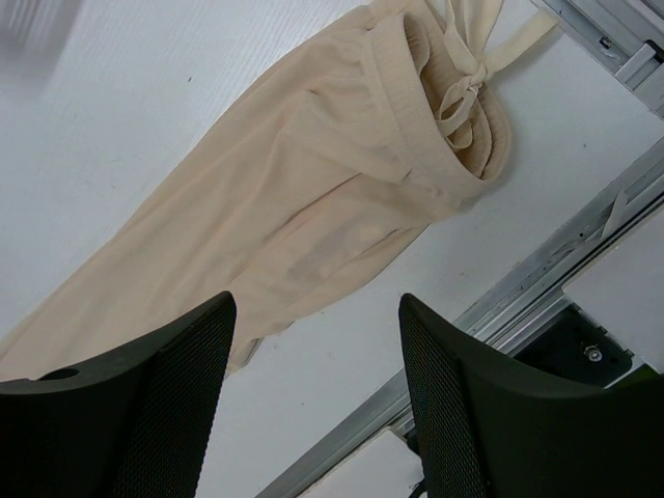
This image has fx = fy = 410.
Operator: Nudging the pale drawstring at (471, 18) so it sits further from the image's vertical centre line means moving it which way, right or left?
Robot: right
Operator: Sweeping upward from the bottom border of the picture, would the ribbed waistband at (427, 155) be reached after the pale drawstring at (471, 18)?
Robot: no
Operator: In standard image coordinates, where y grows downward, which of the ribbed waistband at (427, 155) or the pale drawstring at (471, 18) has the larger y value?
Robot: the ribbed waistband
